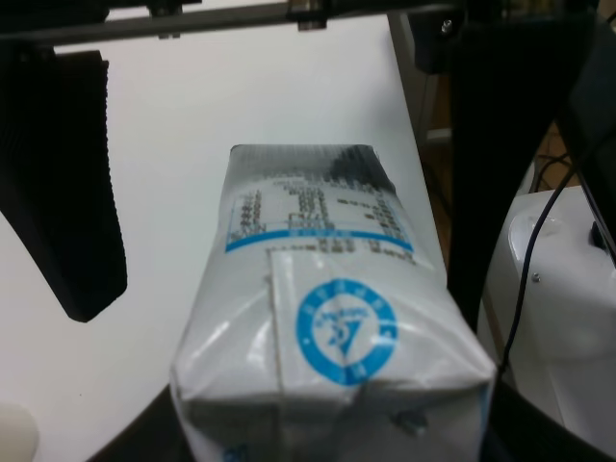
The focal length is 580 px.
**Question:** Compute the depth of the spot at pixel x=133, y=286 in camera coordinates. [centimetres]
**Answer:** The depth is 39.1 centimetres.

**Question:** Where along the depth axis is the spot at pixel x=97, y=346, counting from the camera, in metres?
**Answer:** Its depth is about 0.376 metres.

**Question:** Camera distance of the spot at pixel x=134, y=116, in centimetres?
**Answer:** It's roughly 45.0 centimetres from the lens.

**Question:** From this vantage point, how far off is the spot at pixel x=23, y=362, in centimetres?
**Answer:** 37.8 centimetres or so.

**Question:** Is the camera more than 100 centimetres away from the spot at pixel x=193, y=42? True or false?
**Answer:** False

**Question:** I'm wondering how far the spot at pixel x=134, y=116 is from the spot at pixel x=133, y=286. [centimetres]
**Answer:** About 13.8 centimetres, straight-line.

